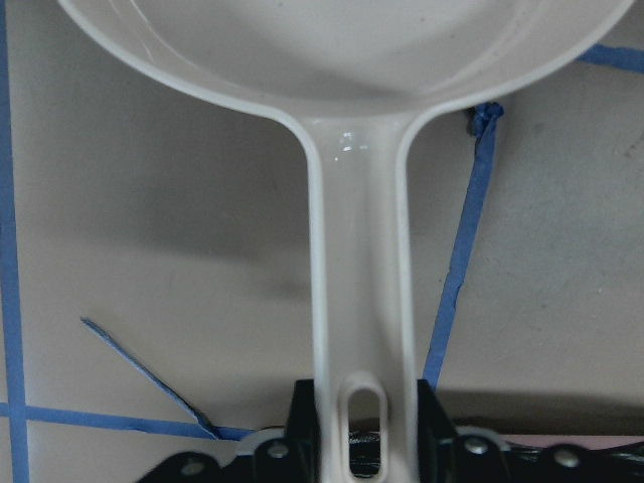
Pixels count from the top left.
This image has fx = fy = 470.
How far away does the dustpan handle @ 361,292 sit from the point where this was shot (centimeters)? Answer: About 15.0 centimeters
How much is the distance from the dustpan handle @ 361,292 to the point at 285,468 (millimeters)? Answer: About 60 millimeters
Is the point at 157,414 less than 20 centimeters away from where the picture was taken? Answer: No
